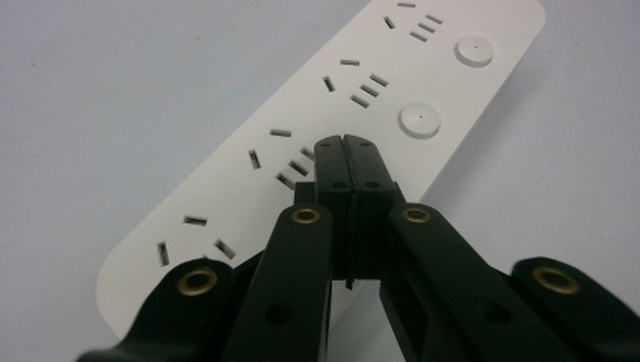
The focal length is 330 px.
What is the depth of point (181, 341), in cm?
4.8
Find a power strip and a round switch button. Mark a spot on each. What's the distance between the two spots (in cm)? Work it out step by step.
Power strip: at (399, 85), depth ≈ 13.1 cm
Round switch button: at (418, 115), depth ≈ 12.3 cm
Gap in the image plane ≈ 1.5 cm
Depth gap = 13.1 - 12.3 = 0.8 cm
Total distance = √(gap in the image plane² + depth gap²) = √(1.5² + 0.8²) = 1.7 cm
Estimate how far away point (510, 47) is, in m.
0.137
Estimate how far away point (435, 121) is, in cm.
12.2
